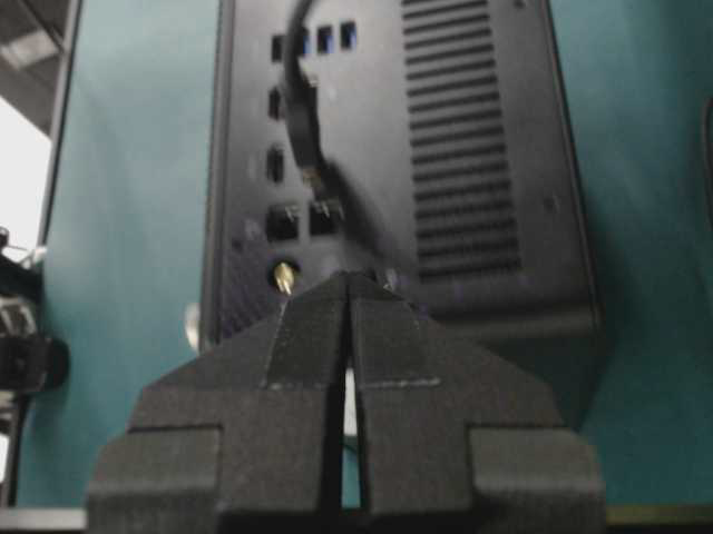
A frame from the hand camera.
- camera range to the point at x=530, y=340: 0.208 meters
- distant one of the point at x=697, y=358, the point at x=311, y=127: The point at x=697, y=358
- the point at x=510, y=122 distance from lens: 0.221 meters
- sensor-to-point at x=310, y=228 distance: 0.227 meters
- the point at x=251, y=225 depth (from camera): 0.232 meters
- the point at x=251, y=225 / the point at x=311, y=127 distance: 0.039 meters
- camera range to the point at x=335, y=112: 0.238 meters
